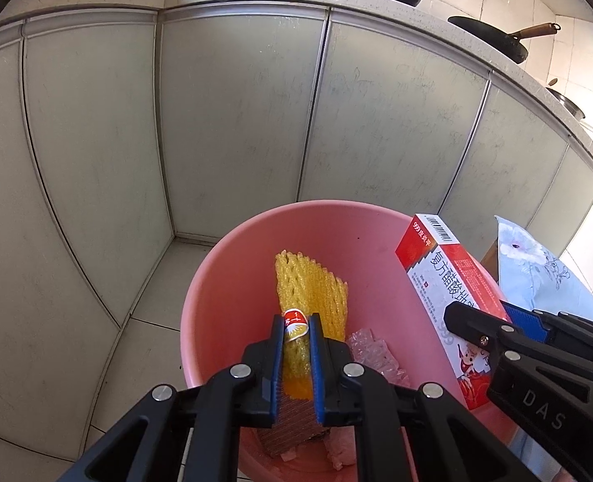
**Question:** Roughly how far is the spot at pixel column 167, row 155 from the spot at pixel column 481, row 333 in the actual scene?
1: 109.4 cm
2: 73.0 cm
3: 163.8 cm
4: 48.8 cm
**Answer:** 2

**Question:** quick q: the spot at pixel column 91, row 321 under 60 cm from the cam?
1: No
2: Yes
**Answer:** 2

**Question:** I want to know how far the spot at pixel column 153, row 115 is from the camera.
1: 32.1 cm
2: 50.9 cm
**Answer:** 2

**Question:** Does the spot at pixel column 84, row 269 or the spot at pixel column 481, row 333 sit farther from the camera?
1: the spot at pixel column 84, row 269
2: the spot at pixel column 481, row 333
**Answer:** 1

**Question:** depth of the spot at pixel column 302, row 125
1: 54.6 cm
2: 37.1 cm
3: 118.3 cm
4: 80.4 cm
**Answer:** 1

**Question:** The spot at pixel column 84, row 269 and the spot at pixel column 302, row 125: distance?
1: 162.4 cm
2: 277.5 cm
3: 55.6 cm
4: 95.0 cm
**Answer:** 3

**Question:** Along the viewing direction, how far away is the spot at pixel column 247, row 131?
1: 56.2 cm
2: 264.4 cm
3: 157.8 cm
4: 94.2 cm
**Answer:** 1

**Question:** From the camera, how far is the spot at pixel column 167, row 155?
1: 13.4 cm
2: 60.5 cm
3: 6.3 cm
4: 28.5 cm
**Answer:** 2

